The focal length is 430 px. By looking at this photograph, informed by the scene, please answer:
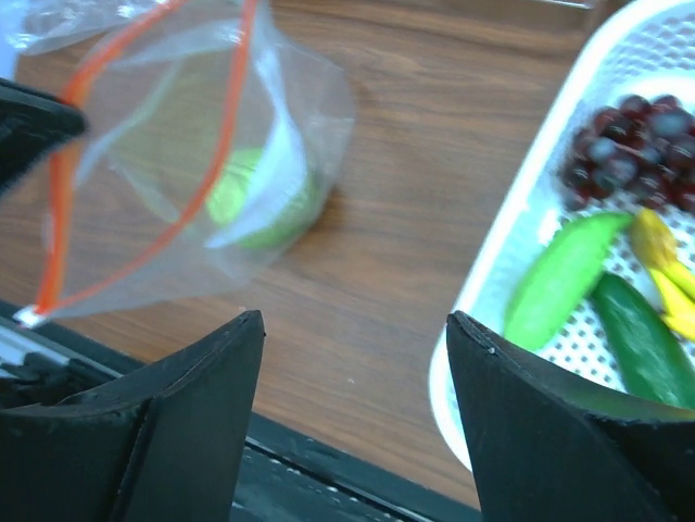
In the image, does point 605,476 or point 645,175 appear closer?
point 605,476

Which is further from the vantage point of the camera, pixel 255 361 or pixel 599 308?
pixel 599 308

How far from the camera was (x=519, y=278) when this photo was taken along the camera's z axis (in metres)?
0.348

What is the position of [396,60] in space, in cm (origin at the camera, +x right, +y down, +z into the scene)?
(4.0, -20.1, 41.3)

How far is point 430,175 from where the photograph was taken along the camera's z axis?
1.309 feet

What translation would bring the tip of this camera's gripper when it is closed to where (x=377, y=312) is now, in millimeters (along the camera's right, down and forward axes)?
(22, 25, 263)

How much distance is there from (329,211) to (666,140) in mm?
279

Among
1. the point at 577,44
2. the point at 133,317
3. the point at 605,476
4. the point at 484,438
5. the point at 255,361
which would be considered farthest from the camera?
the point at 133,317

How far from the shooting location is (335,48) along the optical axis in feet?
1.426

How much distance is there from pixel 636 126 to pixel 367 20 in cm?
27.0

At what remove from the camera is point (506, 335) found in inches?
13.10

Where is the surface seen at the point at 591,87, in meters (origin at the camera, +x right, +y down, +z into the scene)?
(0.161, -0.124, 0.290)

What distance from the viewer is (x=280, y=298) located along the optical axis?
447mm

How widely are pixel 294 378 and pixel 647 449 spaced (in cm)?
41.3

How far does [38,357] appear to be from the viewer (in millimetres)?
552

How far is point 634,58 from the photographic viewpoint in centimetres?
30.0

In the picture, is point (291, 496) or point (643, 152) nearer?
point (643, 152)

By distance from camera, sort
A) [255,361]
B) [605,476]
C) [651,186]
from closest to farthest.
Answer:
[605,476] < [255,361] < [651,186]

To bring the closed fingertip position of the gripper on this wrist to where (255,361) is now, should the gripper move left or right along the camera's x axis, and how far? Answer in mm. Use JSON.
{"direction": "left", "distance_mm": 31}

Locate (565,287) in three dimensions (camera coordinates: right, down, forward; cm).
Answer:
(15.4, 1.5, 31.3)

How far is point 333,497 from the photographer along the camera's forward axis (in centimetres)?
41.9

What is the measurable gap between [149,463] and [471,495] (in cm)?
37.9

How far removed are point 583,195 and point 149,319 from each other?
47.1 cm

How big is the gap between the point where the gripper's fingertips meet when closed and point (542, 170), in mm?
213

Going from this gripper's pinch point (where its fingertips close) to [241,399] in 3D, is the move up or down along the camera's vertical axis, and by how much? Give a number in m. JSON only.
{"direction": "down", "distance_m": 0.020}

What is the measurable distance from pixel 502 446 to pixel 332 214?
355 mm

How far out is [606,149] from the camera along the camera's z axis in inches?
11.66
